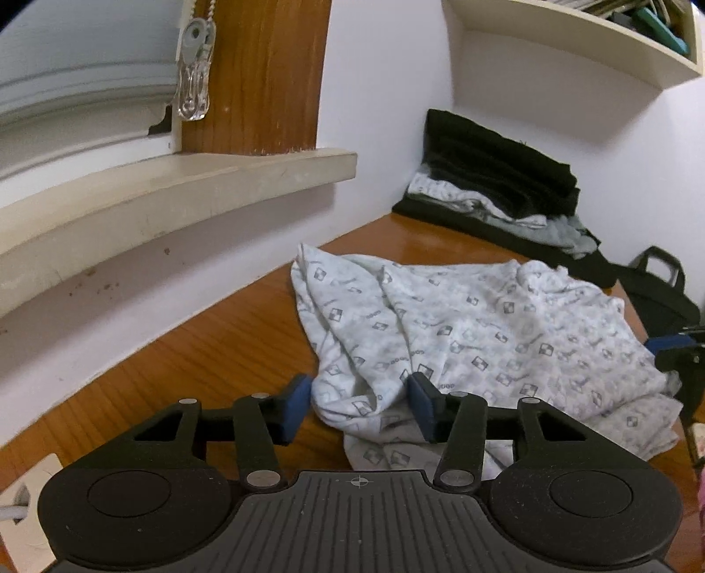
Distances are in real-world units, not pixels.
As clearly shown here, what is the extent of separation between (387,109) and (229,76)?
26.6cm

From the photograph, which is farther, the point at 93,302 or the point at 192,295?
the point at 192,295

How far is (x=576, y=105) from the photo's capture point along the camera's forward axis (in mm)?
569

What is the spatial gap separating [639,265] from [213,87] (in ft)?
3.021

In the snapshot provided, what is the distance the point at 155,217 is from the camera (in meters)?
0.143

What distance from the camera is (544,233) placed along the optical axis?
1.562 feet

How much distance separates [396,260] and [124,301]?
28.1cm

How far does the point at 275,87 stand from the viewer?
0.215 metres

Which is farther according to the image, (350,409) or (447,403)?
(350,409)

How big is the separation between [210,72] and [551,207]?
0.552 m

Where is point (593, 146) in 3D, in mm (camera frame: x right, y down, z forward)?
(566, -360, 593)

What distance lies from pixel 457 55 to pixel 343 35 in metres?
0.515

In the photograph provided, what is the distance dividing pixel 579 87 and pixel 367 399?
0.856m

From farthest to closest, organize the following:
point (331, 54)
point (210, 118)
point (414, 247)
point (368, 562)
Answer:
point (414, 247)
point (331, 54)
point (210, 118)
point (368, 562)

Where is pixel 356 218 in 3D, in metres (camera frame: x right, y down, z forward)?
(-0.004, -0.103, 0.440)

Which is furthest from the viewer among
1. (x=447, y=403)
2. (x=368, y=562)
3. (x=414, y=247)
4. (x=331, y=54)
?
(x=414, y=247)

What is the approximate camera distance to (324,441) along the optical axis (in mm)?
157

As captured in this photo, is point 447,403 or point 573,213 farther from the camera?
point 573,213

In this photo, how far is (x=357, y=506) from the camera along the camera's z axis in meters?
0.051

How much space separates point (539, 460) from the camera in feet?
0.195

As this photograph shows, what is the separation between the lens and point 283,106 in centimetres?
23.1

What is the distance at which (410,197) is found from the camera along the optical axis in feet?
1.852

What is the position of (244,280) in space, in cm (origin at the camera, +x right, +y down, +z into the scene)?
(-10.2, -1.3, 28.3)
